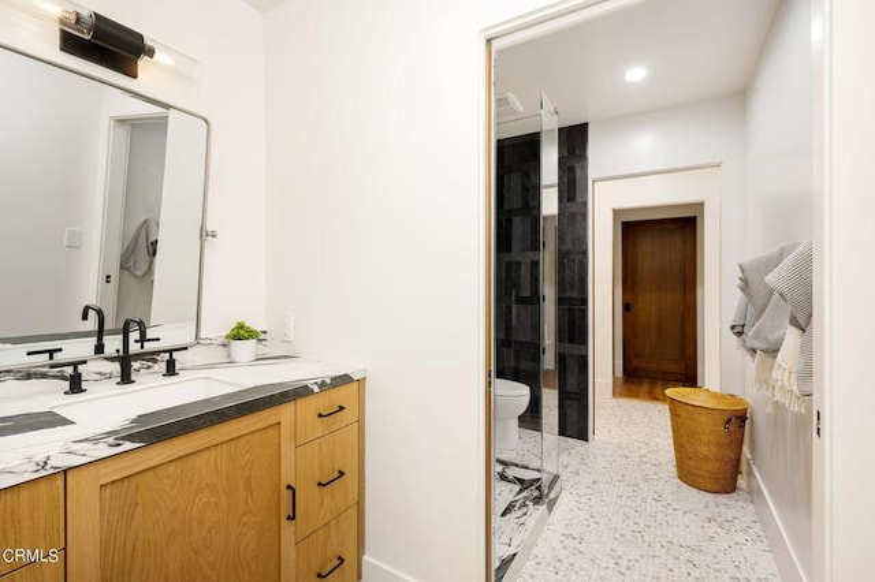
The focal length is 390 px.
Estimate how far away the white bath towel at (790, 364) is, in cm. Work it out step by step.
Edges: (788, 326), (794, 412)
Actual size ~ 24.8 cm
Size in pixels = sqrt((794 - 788)**2 + (412 - 326)**2) = 86 px
Distance from the camera = focal length * actual size / size in pixels = 390 * 24.8 / 86 = 112.5 cm
